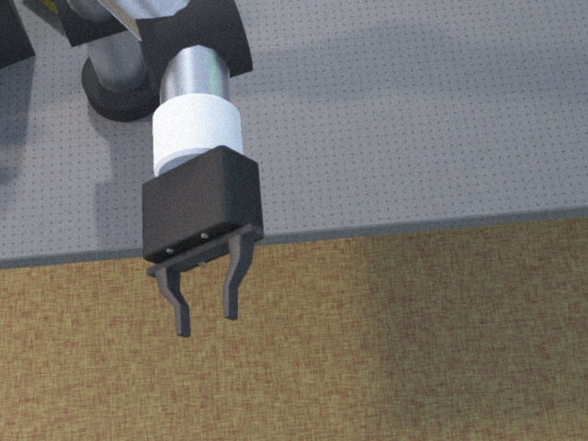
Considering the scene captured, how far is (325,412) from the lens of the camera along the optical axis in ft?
5.644

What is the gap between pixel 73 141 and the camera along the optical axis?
1.030 metres

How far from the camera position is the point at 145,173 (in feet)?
3.323

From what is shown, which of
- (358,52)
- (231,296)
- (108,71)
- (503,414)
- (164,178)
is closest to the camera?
(231,296)

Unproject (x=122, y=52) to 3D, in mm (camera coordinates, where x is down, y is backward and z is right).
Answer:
(-175, -950, -179)

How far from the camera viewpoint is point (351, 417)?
1715mm

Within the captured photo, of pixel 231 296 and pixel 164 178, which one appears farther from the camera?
pixel 164 178

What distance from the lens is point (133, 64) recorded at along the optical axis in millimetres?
980

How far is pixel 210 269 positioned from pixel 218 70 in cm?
115.8

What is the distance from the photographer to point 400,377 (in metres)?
1.744

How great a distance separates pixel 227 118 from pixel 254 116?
0.362 metres

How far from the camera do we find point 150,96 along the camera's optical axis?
1.014 metres

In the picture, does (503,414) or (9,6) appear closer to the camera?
(9,6)

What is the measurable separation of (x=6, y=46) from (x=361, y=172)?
430 millimetres

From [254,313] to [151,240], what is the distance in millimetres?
1149

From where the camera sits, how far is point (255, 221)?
647 millimetres

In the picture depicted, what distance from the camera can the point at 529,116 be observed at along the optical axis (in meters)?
1.034

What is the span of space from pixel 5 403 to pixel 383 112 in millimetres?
1066

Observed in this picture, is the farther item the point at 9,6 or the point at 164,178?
the point at 9,6

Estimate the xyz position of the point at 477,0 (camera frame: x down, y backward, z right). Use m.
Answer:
(-0.265, -1.097, 0.221)

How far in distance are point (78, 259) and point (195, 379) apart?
800mm

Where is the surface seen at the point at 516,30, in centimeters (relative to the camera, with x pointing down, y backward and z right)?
(-22.5, -107.9, 26.4)

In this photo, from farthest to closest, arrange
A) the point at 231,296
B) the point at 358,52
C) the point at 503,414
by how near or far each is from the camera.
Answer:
the point at 503,414
the point at 358,52
the point at 231,296
